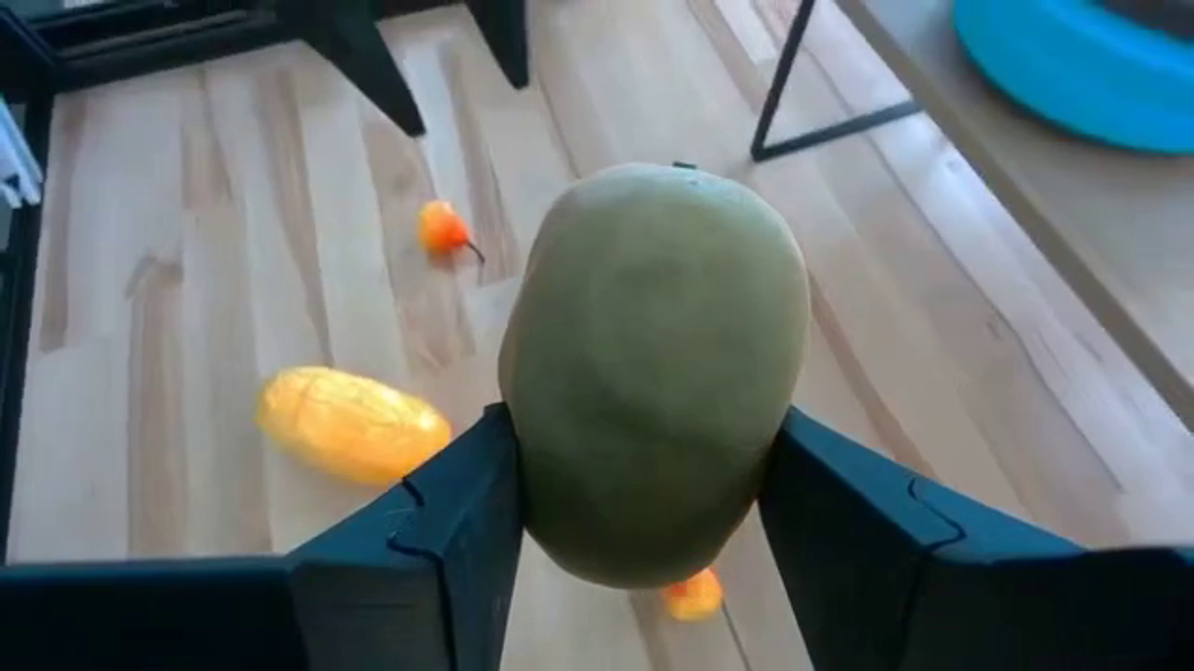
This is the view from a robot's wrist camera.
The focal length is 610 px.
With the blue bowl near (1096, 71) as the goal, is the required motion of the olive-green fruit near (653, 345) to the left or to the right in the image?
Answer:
right
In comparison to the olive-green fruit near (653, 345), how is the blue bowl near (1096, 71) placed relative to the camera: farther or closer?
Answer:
farther
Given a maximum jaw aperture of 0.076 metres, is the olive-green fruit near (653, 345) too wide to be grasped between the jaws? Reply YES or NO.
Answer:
NO
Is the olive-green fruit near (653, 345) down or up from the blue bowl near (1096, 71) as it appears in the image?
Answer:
down
